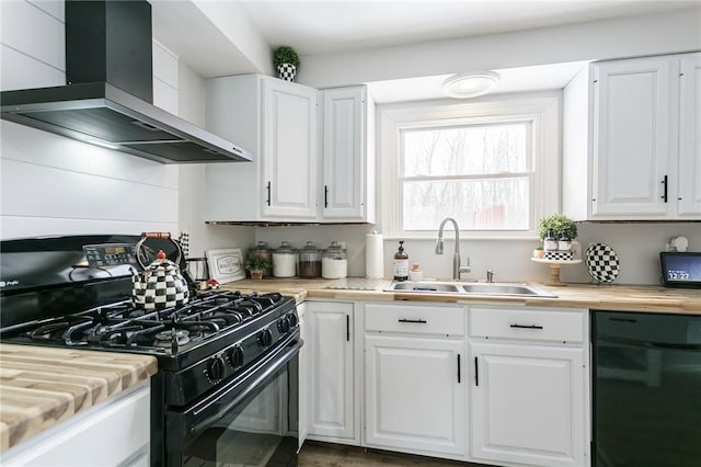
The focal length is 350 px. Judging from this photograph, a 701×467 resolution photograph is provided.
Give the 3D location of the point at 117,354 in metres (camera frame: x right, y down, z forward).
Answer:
(-0.60, 0.31, 0.91)

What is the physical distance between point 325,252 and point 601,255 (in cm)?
178

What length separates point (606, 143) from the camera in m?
1.98

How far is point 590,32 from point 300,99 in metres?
1.74

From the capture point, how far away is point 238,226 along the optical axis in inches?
99.7

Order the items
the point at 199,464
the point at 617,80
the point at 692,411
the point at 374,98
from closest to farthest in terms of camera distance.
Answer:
the point at 199,464 → the point at 692,411 → the point at 617,80 → the point at 374,98

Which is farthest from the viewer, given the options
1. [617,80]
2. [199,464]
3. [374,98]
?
[374,98]

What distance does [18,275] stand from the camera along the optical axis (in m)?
1.09

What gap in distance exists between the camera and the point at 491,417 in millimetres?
1773

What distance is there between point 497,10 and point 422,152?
0.98 meters

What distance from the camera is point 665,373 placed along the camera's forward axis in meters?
1.59

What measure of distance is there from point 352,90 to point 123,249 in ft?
5.32

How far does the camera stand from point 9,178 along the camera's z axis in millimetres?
1119

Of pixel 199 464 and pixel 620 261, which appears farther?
pixel 620 261

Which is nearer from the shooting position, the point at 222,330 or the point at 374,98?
the point at 222,330

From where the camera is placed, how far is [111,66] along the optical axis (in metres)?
1.26

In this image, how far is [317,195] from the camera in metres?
2.36

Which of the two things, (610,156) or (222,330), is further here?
(610,156)

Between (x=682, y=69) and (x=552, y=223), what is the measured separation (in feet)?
3.37

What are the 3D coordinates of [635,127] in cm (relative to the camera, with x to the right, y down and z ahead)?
(159, -59, 195)

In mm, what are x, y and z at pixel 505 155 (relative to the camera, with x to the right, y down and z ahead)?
(1113, -563, 2510)

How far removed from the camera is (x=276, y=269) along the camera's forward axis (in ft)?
8.31

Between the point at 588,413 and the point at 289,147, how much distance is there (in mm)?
2152
